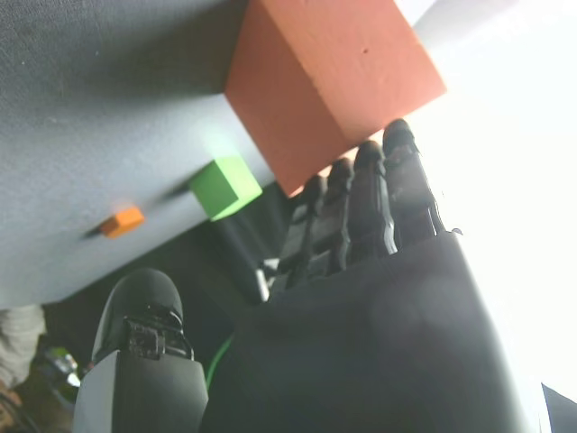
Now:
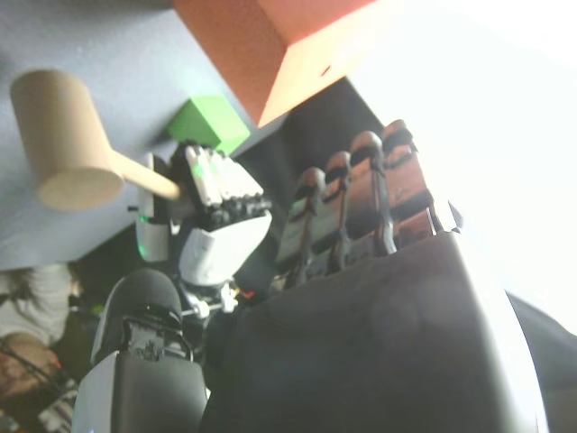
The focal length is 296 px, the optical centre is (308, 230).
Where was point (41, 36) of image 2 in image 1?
[124, 117]
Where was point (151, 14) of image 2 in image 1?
[207, 100]
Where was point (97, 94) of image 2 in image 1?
[145, 158]
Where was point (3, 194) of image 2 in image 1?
[32, 241]
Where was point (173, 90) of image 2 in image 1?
[202, 154]
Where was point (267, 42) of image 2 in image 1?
[324, 143]
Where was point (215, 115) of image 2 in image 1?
[234, 175]
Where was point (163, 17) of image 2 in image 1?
[214, 99]
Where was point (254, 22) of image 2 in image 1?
[316, 127]
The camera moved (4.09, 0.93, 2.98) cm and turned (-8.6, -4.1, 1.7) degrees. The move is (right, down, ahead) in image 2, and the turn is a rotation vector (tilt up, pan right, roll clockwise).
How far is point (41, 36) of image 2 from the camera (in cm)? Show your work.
Same point in image 1: (124, 117)
Lens distortion: too large to triangulate
Estimated depth ≈ 16.6 cm
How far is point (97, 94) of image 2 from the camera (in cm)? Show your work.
Same point in image 1: (145, 158)
Lens distortion: small
Corrected for the turn = (145, 158) rotated by (8.6, 4.1, -1.7) degrees = (162, 117)
Disparity in x = 162 - 97 = 65 px
Pixels from centre = 162 - 308 = -146 px
Depth = (focal length · move right - pixels from centre · move ahead) / disparity = (296 · 4.09 - (-146) · 2.98) / 65 = (1210.64 - (-435.08)) / 65 = 1645.72 / 65 = 25.3 cm
